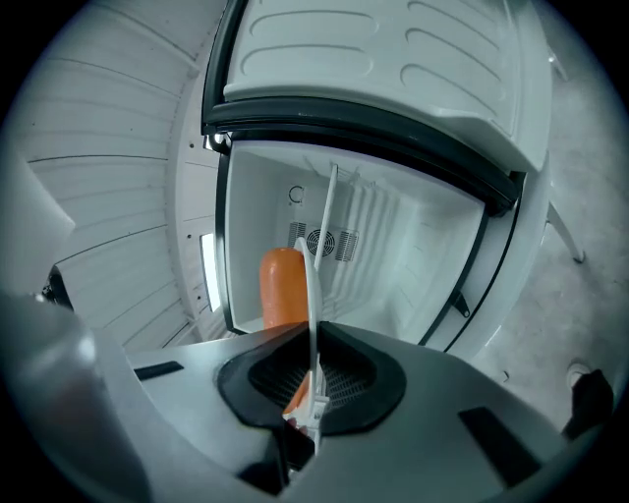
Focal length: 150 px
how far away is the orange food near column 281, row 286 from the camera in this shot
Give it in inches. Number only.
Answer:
4.8
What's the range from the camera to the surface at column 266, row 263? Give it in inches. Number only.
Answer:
5.0
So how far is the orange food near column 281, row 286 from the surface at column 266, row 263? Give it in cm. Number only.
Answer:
2.4
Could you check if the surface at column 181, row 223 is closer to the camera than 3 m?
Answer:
yes
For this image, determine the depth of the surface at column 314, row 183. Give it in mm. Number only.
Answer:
373
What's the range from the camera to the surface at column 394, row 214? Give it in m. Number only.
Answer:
0.377
